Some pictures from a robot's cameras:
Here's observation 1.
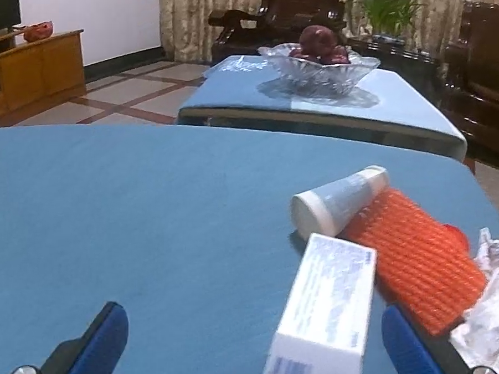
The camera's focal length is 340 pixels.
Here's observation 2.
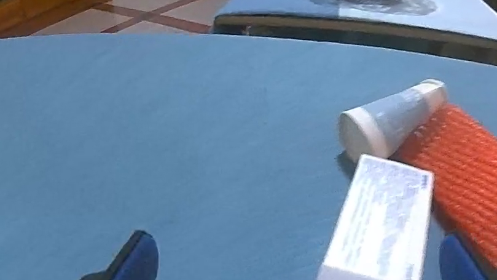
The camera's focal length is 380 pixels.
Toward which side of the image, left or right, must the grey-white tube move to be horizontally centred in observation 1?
left
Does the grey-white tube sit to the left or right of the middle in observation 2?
right
